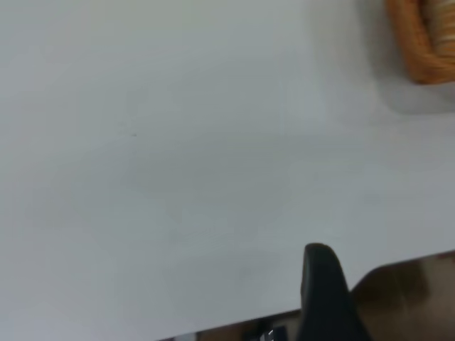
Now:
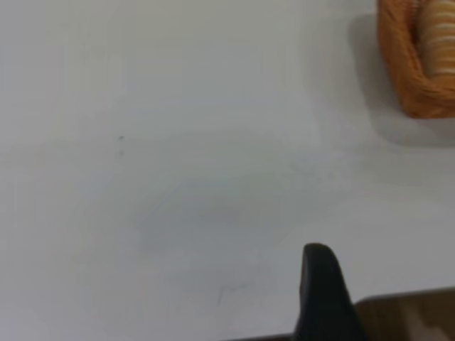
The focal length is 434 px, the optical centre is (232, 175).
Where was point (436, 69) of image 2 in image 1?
[442, 37]
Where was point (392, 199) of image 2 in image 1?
[401, 170]
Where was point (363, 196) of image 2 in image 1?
[373, 169]
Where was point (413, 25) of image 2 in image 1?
out of view
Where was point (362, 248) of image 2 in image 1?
[372, 220]
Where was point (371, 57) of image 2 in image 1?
[377, 22]
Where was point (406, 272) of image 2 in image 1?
[415, 240]
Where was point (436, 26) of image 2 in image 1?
out of view
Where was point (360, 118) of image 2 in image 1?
[367, 89]
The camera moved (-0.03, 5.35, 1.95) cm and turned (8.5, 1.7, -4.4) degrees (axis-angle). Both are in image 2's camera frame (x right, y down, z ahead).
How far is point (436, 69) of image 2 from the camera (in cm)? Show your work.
Match in image 1: (442, 37)
Lens distortion: small
Corrected for the turn = (442, 37) rotated by (-8.5, -1.7, 4.4) degrees = (427, 122)
Disparity in y = 122 - 69 = 53 px
Pixels from centre = 122 - 175 = -53 px
Depth = (focal length * move down - pixels from centre * move ahead) / disparity = (434 * 5.35 - (-53) * 1.95) / 53 = (2321.9 - (-103.35)) / 53 = 2425.25 / 53 = 45.8 cm
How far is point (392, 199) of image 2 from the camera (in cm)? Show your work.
Match in image 1: (401, 170)
Lens distortion: small
Corrected for the turn = (401, 170) rotated by (-8.5, -1.7, 4.4) degrees = (386, 247)
Disparity in y = 247 - 199 = 48 px
Pixels from centre = 247 - 175 = 72 px
Depth = (focal length * move down - pixels from centre * move ahead) / disparity = (434 * 5.35 - 72 * 1.95) / 48 = (2321.9 - 140.4) / 48 = 2181.5 / 48 = 45.4 cm
